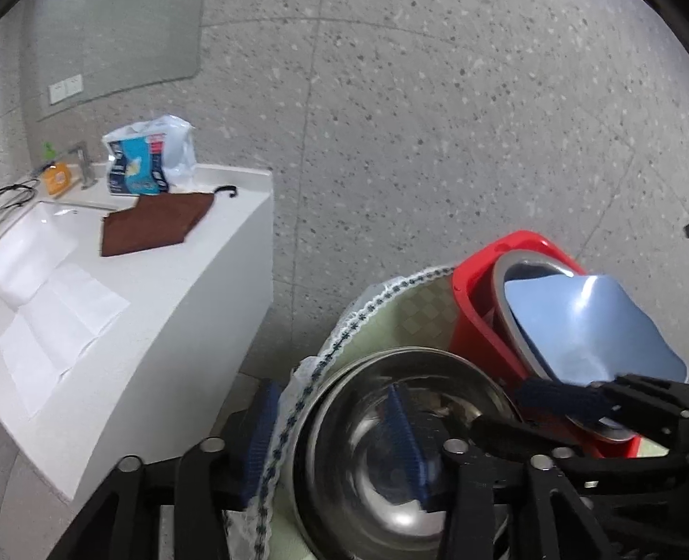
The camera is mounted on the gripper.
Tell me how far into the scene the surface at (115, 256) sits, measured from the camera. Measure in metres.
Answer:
Its depth is about 0.375 m.
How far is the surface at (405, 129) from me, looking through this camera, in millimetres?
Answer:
Approximately 367 mm.
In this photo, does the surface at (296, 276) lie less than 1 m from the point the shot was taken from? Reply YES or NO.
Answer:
YES
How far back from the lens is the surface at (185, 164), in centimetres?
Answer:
Somewhere near 43.6 cm.
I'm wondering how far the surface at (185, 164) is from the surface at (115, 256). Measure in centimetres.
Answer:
Around 19.6 cm.
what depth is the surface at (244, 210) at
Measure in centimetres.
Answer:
The surface at (244, 210) sits about 47.0 cm away.
